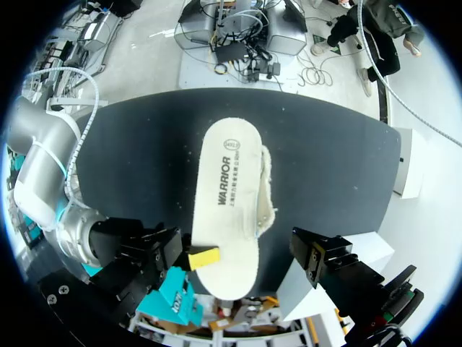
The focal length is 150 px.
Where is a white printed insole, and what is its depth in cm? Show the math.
Pixel: (229, 163)
Edge pixels: (195, 207), (256, 209)
Span in pixels = √((256 − 195)² + (209 − 207)²) = 61 px
True span ≈ 6.8 cm
Distance = focal length × true span / span in pixels = 150 × 6.8 / 61 = 16.7 cm
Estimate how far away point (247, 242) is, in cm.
16.9
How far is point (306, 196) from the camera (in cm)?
34.4
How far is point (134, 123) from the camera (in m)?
0.293
